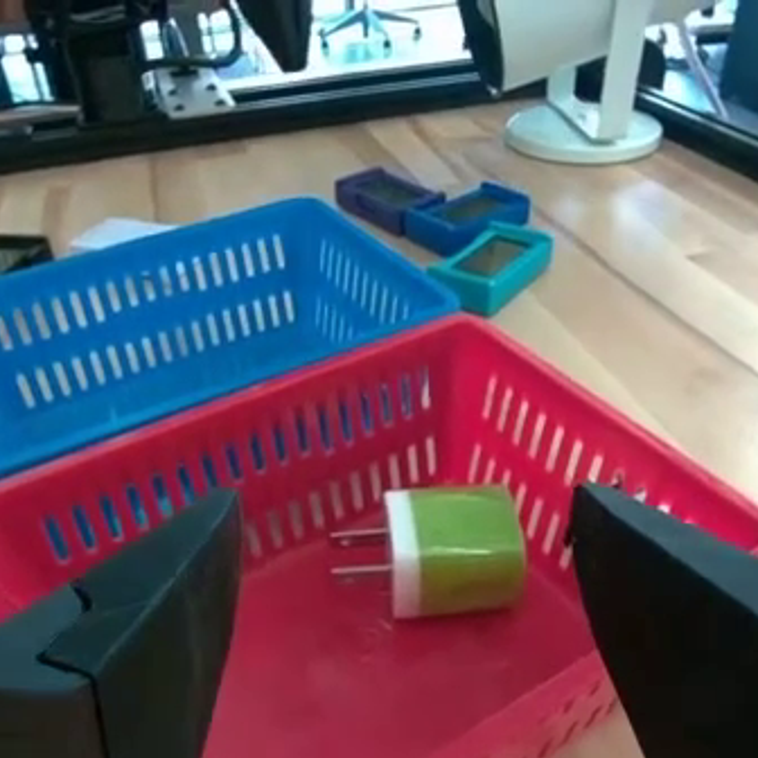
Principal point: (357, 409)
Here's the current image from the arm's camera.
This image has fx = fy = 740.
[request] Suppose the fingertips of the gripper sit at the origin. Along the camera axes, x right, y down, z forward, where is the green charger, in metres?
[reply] (0.015, 0.019, 0.084)
